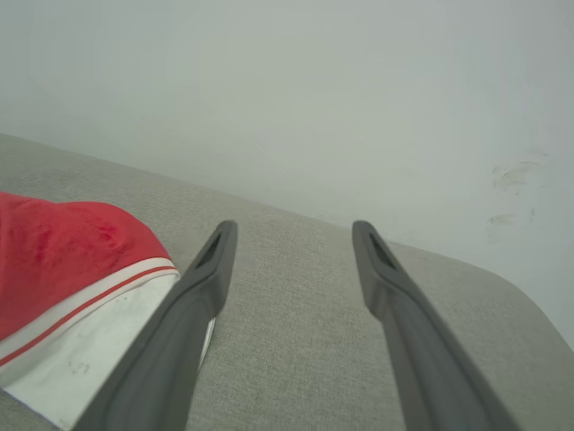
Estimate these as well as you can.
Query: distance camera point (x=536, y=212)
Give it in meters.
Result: Roughly 0.556 m.
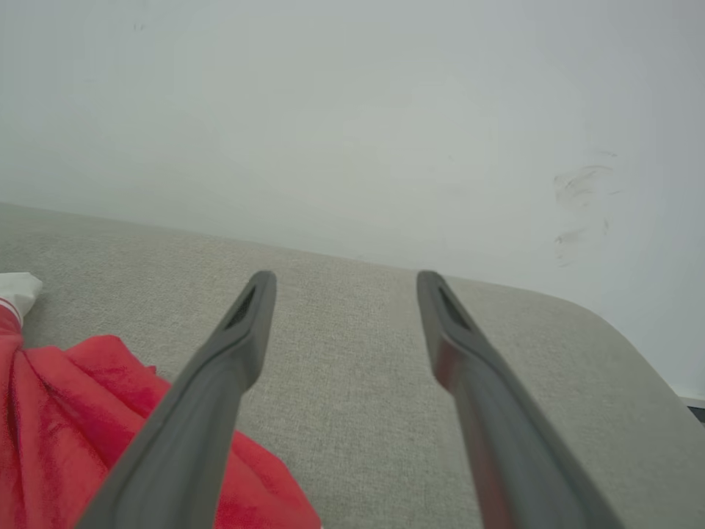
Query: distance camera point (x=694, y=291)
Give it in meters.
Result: Roughly 0.645 m.
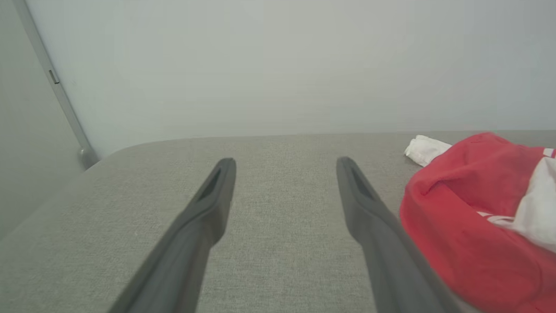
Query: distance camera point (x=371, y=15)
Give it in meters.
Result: Roughly 0.536 m.
